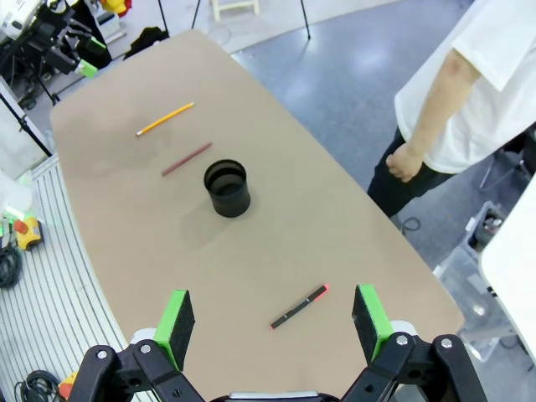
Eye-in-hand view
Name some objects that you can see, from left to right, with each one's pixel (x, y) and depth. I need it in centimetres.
1. black cup: [224, 181], 61.4 cm
2. black marker pen: [323, 289], 56.2 cm
3. clear plastic bin: [459, 273], 137.6 cm
4. white table: [507, 263], 56.8 cm

